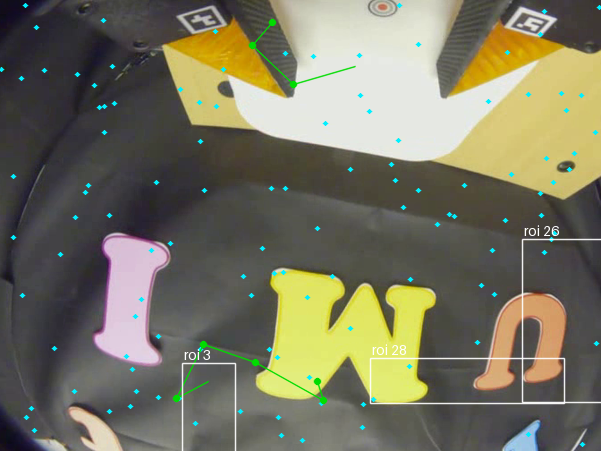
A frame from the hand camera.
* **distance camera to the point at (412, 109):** 7in.
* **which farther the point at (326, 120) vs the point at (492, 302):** The point at (492, 302).
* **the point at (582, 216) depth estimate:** 24in.
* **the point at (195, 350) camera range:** 20in.
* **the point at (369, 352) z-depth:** 21in.
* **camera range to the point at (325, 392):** 19in.
